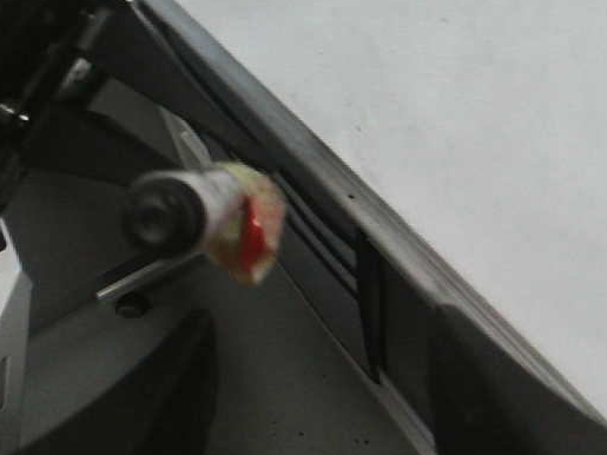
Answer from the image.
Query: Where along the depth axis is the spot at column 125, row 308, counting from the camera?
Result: 1.374m.
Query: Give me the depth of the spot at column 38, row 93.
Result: 0.192m.
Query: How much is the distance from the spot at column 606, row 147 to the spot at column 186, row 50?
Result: 0.334m.
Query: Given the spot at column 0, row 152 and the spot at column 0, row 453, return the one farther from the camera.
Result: The spot at column 0, row 453.
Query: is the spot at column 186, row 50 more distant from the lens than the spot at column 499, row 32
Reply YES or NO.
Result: YES.
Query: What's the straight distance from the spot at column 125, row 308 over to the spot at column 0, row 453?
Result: 0.897m.
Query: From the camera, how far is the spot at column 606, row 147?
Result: 0.232m.
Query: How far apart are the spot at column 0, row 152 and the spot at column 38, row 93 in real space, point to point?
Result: 0.024m.
